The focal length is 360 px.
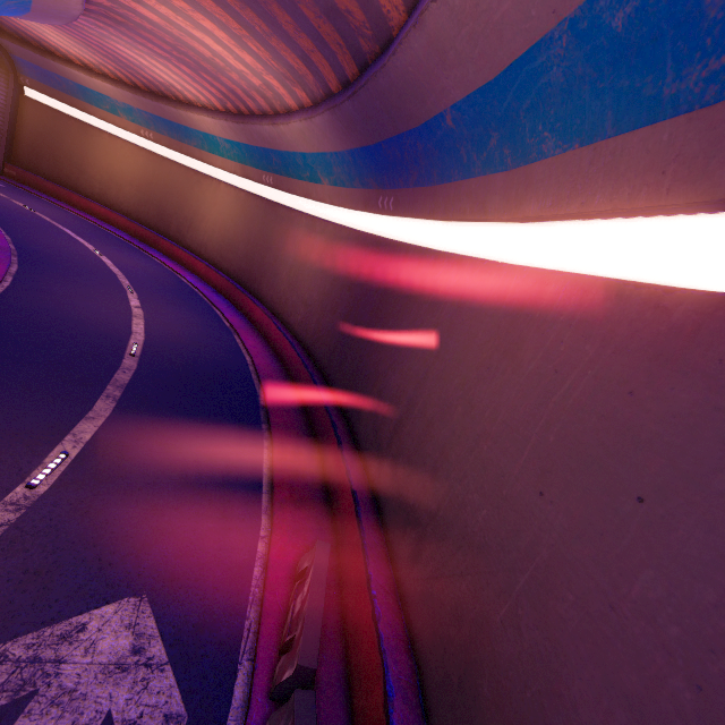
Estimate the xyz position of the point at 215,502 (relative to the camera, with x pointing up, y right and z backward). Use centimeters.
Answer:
(-343, -359, -888)

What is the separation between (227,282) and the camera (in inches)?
1056

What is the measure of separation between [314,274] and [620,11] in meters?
16.3

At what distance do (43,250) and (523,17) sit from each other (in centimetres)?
2550

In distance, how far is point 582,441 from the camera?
4262mm

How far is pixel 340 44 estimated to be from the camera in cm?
1034

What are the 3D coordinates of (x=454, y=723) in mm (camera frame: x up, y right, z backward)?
(-4475, 1145, -4496)

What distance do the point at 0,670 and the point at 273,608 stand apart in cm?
379

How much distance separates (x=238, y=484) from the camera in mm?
9781

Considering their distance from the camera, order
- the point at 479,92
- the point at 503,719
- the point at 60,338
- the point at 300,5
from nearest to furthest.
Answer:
the point at 503,719 → the point at 479,92 → the point at 300,5 → the point at 60,338

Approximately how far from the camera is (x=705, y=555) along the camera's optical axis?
2777 millimetres

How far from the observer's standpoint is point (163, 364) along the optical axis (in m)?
14.2

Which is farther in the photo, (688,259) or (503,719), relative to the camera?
(688,259)

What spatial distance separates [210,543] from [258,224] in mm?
22779

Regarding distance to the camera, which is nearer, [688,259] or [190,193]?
[688,259]

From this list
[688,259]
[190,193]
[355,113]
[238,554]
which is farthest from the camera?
[190,193]

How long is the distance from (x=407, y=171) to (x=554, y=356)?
887 centimetres

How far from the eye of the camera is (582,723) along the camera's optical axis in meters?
3.14

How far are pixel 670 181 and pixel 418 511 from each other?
6.24m

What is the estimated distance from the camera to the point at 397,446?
355 inches

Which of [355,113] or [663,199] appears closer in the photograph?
[663,199]

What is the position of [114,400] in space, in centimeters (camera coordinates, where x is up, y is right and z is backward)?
(-114, -744, -1090)

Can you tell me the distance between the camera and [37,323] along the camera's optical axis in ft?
43.1
